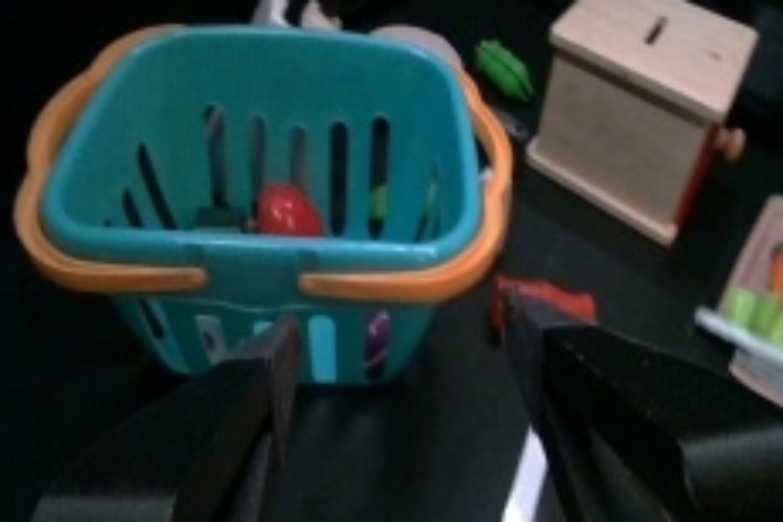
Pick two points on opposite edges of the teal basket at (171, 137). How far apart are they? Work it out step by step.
True size ≈ 25.6 cm
Edges: (26, 186), (503, 220)
Size in pixels = √((503 − 26)² + (220 − 186)²) = 478 px
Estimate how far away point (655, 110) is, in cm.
42.9
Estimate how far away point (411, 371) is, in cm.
37.7
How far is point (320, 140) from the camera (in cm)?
41.3
